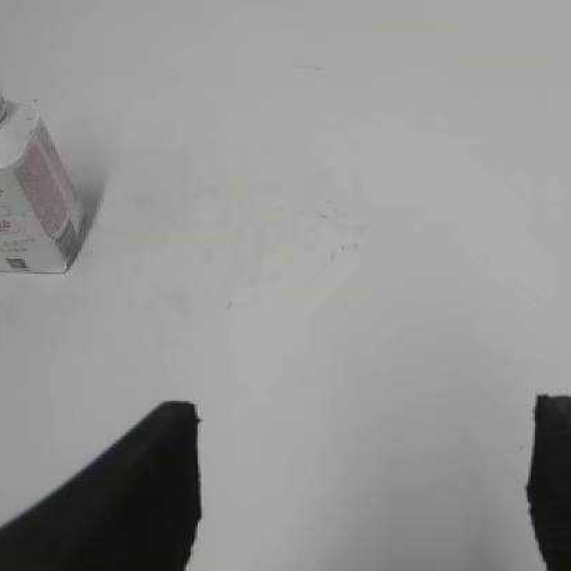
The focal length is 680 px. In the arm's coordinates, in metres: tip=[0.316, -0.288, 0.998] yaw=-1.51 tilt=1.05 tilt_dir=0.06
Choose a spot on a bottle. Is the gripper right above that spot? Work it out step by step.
Bottle: pixel (10, 180)
Going straight down, the gripper lands: below the image
Error right in the image ≈ -0.195 m
Error up in the image ≈ 0.236 m
Image right, in the arm's axes = (cos(yaw), sin(yaw)) = (cos(-1.51), sin(-1.51)) = (0.061, -0.998)
Image up, in the arm's axes = (-sin(yaw), cos(yaw)) = (0.998, 0.061)
Move = error right × image right + error up × image up = -0.195 × (0.061, -0.998) + 0.236 × (0.998, 0.061) = (0.224, 0.209) m
Goal = tip + move = (0.316, -0.288) + (0.224, 0.209) = (0.540, -0.079) m
Length of the move = √(0.224² + 0.209²) = 0.306 m
Lined up (within 0.02 m)? 0.306 ≥ 0.02, so no
